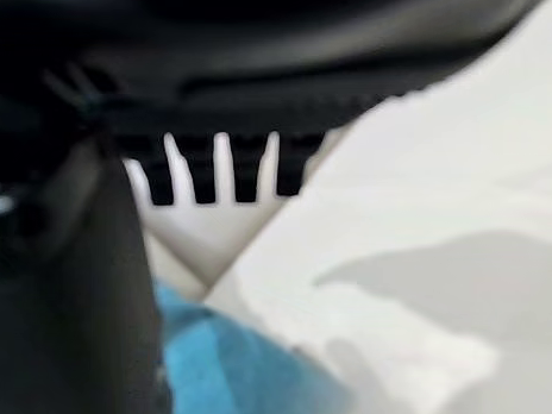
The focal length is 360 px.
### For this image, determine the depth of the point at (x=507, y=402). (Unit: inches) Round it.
I'd estimate 7 in.

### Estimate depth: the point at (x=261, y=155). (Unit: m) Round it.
0.11 m, roughly.

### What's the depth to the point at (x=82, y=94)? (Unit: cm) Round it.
Around 6 cm.

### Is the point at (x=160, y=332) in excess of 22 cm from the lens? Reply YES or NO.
NO

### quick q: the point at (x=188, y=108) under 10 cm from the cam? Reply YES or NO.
YES

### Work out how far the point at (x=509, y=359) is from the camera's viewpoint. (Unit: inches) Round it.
Roughly 8 in from the viewpoint.

